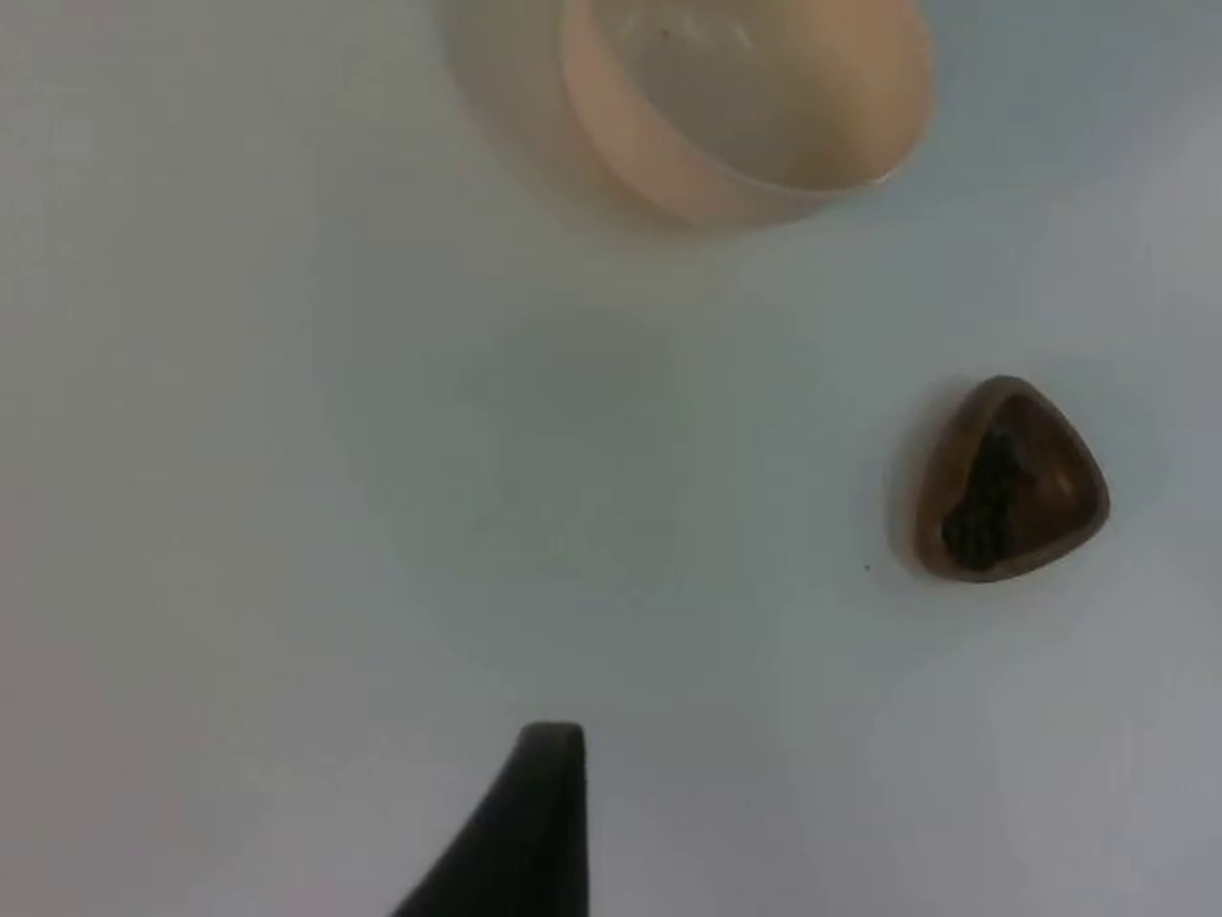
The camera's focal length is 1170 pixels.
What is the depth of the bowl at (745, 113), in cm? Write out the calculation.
Actual span: about 13.4 cm
Edges: (577, 113), (930, 113)
Span in pixels = 930 - 577 = 353 px
Distance from the camera = focal length * actual span / span in pixels = 1170 * 13.4 / 353 = 44.4 cm
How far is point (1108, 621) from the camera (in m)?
0.490
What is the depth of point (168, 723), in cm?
32.6
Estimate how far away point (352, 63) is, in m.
0.420
